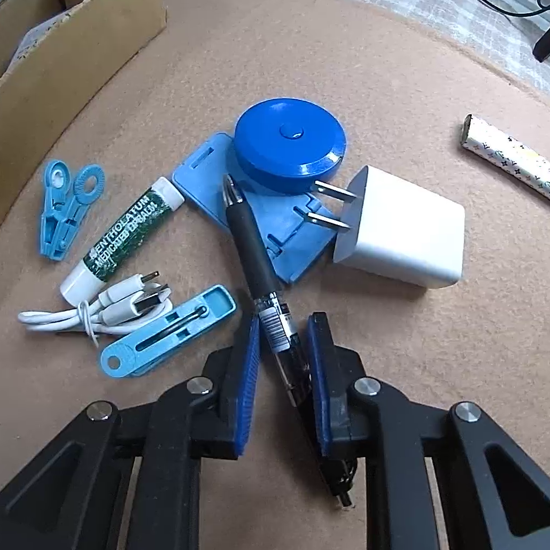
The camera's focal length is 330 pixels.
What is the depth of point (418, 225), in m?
0.111
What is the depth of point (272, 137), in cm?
13.7
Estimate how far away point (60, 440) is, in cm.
5.1
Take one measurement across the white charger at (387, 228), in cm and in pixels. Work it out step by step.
True span ≈ 3.6 cm
Opposite edges: (375, 273), (402, 179)
Span in pixels = sqrt((402 - 375)^2 + (273 - 179)^2) = 98 px
